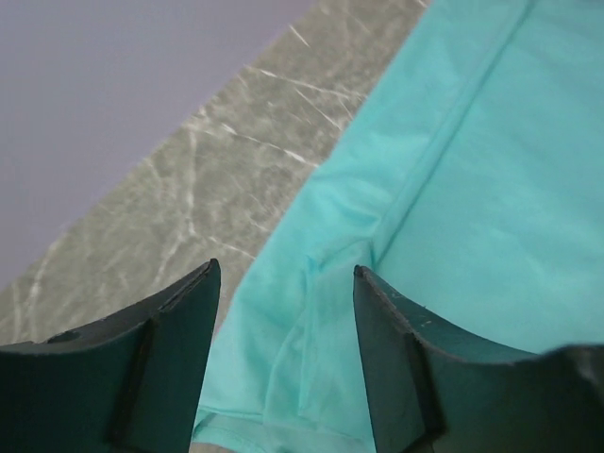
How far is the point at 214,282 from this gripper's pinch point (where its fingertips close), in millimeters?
28

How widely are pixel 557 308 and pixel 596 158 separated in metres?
0.145

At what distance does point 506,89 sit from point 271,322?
33.4cm

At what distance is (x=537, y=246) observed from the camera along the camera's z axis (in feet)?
0.982

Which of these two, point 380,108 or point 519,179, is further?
point 380,108

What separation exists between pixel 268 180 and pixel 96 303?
0.236 meters

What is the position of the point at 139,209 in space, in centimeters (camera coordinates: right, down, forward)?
(-20.0, -2.3, 45.6)

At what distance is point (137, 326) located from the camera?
0.083 m

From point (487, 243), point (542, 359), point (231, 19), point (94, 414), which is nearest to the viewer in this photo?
point (542, 359)

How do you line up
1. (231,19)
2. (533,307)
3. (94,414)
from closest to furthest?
(94,414) → (533,307) → (231,19)

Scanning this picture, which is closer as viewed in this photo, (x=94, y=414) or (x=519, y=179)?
(x=94, y=414)

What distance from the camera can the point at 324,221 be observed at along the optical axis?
0.364 m

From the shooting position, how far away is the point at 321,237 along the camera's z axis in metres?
0.358

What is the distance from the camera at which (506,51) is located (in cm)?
40.0

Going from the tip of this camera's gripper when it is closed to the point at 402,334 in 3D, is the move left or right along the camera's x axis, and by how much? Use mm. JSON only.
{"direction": "right", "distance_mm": 28}

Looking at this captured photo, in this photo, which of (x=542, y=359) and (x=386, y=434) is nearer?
(x=542, y=359)

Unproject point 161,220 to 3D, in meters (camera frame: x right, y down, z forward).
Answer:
(-0.165, -0.010, 0.437)

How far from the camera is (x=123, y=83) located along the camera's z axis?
1.438 feet

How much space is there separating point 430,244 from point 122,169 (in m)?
0.405

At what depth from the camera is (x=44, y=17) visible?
358 mm

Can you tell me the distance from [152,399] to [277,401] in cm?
24.0

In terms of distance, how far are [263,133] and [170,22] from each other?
17.1 cm

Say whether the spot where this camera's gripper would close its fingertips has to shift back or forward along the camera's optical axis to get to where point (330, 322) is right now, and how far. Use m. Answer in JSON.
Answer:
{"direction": "forward", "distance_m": 0.167}

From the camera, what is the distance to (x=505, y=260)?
0.302 metres

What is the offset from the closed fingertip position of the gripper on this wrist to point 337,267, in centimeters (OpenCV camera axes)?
(3.9, 1.8, 18.8)

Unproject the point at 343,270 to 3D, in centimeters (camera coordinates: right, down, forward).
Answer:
(3.9, 3.7, 33.4)

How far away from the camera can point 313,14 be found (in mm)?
534
